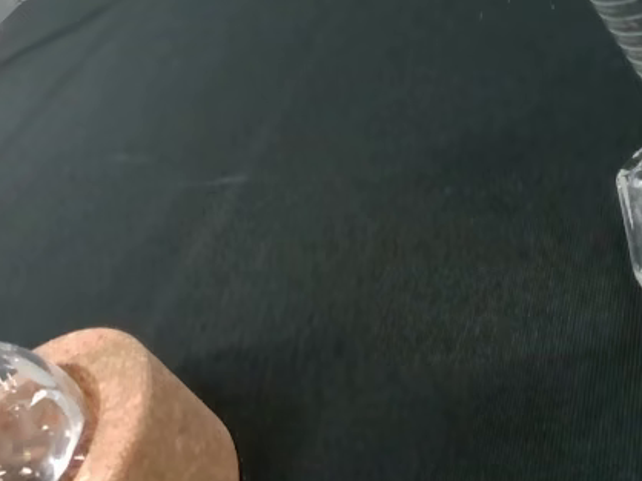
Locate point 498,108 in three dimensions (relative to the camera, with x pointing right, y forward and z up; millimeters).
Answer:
(44, 238, 33)

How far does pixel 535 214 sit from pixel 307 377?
59 millimetres

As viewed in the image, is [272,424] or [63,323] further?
[63,323]

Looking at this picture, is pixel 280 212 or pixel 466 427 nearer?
pixel 466 427

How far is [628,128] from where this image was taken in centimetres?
20.3

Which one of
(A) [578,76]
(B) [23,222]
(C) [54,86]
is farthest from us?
(C) [54,86]

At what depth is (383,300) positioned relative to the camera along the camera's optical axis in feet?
0.679

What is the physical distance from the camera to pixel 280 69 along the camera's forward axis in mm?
344

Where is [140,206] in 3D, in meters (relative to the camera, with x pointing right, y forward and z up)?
(-0.063, 0.326, 0.012)

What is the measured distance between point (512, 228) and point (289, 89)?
0.473 ft

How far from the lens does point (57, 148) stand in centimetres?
43.5

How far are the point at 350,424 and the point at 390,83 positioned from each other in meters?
0.131

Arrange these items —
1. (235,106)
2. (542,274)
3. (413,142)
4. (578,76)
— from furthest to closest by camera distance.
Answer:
(235,106), (413,142), (578,76), (542,274)

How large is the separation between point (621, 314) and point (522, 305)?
0.80 inches

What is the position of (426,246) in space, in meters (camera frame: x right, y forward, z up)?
(0.024, 0.212, -0.001)

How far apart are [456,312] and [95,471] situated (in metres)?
0.076

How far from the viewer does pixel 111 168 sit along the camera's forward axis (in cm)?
37.2

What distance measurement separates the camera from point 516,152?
0.721 feet

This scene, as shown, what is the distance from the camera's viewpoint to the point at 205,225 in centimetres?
28.5

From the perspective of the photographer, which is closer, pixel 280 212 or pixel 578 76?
pixel 578 76

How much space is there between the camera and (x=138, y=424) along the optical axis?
169mm

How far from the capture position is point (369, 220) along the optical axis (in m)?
0.234

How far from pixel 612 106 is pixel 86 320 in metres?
0.163
